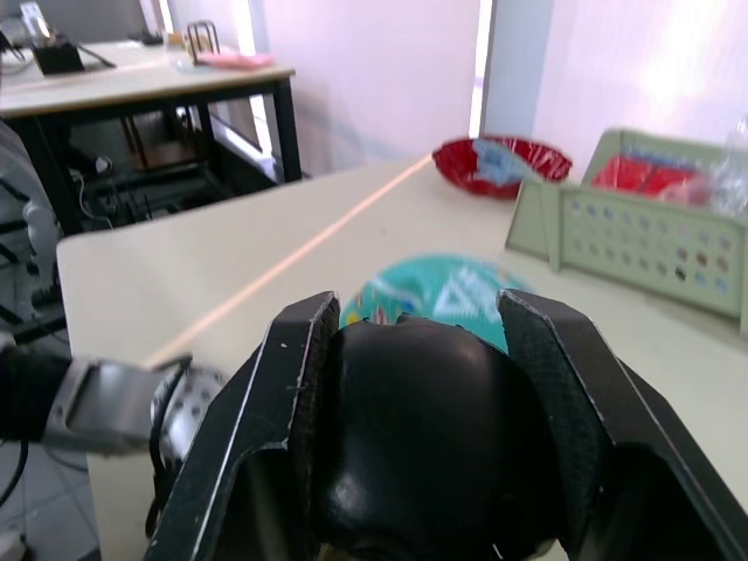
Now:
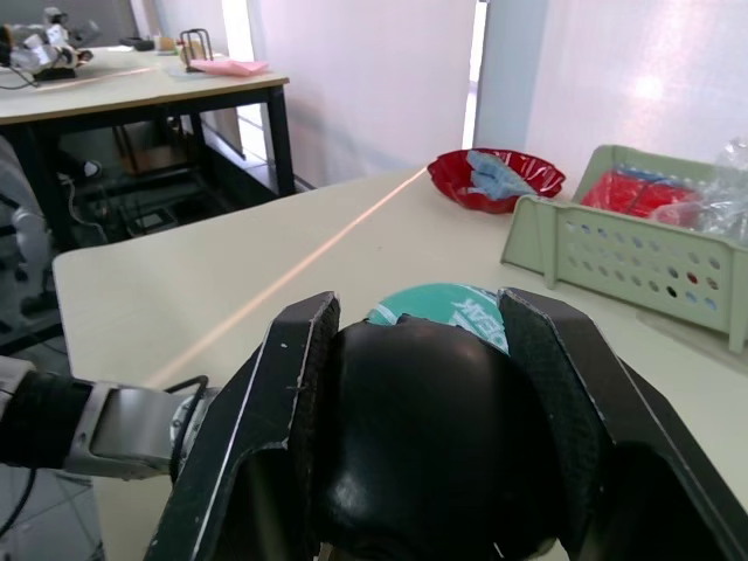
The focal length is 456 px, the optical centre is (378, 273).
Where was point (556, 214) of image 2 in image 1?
[562, 198]
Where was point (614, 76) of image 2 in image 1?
[623, 59]
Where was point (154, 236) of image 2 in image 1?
[155, 223]
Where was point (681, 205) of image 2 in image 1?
[691, 186]
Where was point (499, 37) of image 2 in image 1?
[506, 23]
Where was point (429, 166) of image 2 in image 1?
[434, 154]
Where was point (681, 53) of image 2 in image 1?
[693, 32]
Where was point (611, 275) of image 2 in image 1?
[618, 258]
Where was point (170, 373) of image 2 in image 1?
[164, 355]
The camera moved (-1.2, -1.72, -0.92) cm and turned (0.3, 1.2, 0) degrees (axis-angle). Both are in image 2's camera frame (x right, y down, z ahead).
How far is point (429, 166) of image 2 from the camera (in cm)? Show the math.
In image 1: (434, 154)
Lens distortion: small
Without the rotation = (434, 154) rotated by (-0.3, -1.2, 0) degrees = (424, 157)
Shift in y = 157 - 166 = -9 px, too small to triangulate
Depth ≈ 84.5 cm
